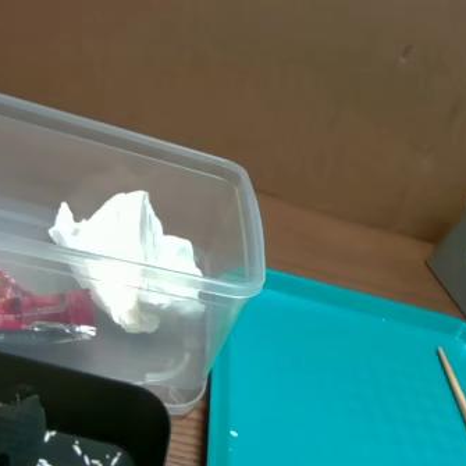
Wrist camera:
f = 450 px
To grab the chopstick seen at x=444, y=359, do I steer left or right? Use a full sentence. Relative to the end effector, the chopstick seen at x=444, y=359 falls on the right.
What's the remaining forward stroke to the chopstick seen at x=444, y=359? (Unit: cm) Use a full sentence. Looking down the gripper's axis, the fingertips are behind the chopstick seen at x=444, y=359 by 27.3 cm.
